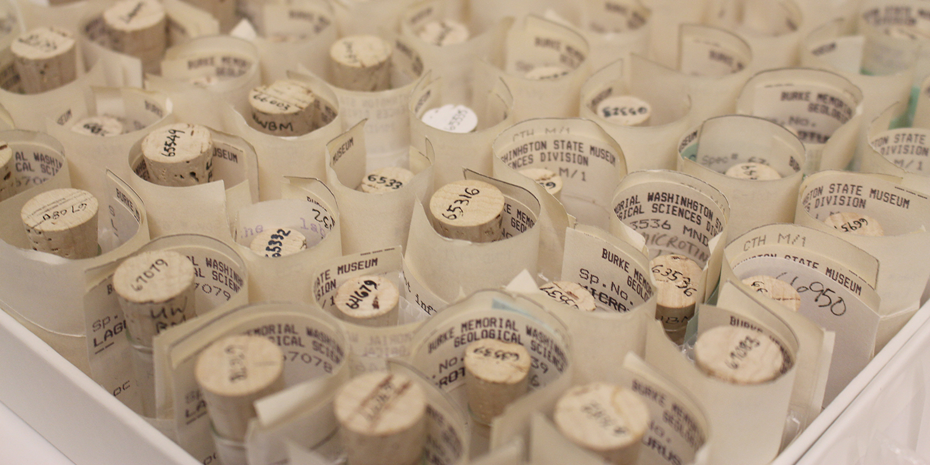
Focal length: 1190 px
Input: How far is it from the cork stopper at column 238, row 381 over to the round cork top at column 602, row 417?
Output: 6.1 cm
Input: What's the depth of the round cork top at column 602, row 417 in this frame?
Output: 19.7 cm
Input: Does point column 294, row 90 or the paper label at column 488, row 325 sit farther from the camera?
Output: Point column 294, row 90
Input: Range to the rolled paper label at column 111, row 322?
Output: 22.8 cm
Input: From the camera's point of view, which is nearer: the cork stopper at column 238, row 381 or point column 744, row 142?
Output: The cork stopper at column 238, row 381
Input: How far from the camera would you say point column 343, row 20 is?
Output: 31.0 cm
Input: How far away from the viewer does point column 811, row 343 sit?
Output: 21.1 cm
